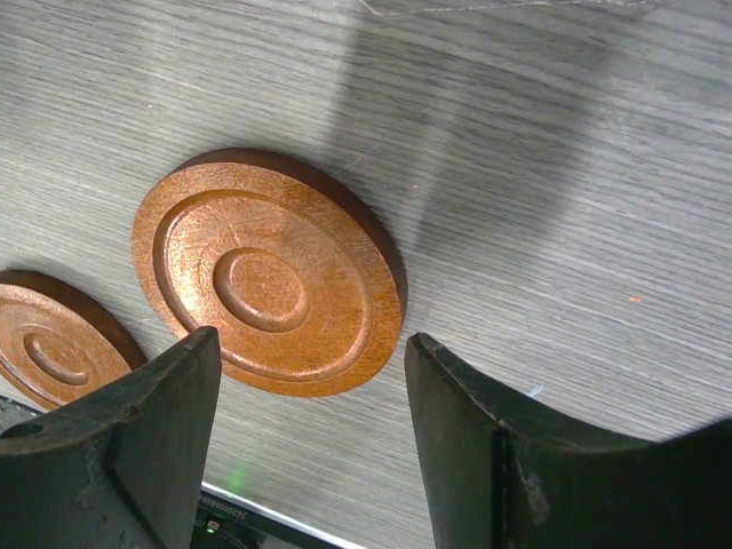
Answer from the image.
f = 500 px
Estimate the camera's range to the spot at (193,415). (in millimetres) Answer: That's 113 mm.
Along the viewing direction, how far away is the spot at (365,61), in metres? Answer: Around 0.139 m.
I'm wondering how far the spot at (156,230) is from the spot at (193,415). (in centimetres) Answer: Close to 9.1 cm.
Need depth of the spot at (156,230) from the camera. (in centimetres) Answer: Maybe 17.9 cm.
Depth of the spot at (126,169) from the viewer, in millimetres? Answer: I'd estimate 180 mm.
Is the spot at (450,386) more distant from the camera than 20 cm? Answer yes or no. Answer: No.
